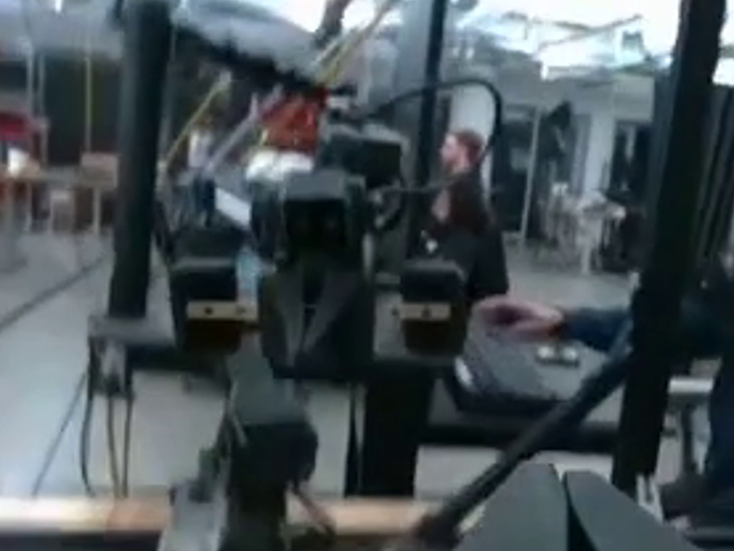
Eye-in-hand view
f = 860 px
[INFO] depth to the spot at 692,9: 2.2 ft.
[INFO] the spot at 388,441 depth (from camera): 2.7 ft.
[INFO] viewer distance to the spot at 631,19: 12.1 ft.
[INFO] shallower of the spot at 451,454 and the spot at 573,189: The spot at 451,454.
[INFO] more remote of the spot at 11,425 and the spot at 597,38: The spot at 597,38.
